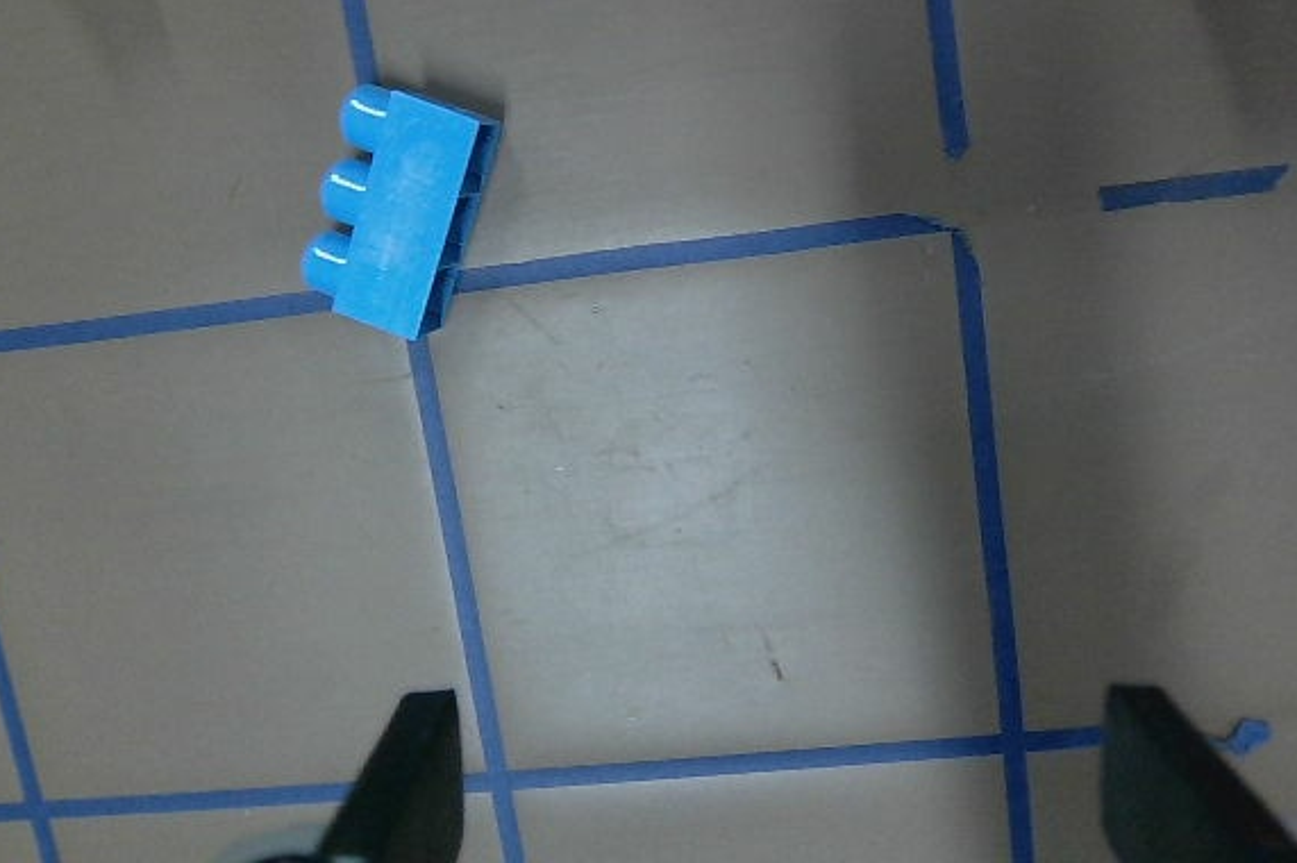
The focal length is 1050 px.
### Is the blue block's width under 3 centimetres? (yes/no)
no

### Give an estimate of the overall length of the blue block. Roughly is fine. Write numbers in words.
nine centimetres

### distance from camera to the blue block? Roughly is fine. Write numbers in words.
forty-two centimetres

